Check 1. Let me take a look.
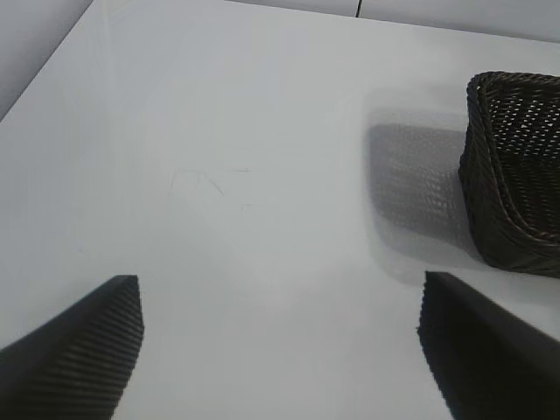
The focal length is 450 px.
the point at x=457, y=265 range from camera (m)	0.412
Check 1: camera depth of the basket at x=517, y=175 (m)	0.480
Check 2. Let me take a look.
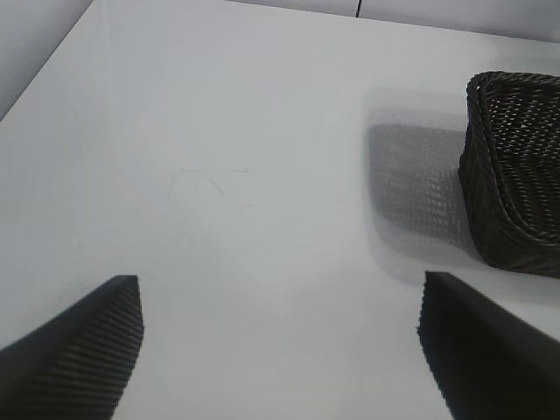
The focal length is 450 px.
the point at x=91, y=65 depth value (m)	0.531
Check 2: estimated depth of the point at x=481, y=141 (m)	0.396
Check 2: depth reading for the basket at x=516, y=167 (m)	0.487
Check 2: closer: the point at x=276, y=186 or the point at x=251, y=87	point at x=276, y=186
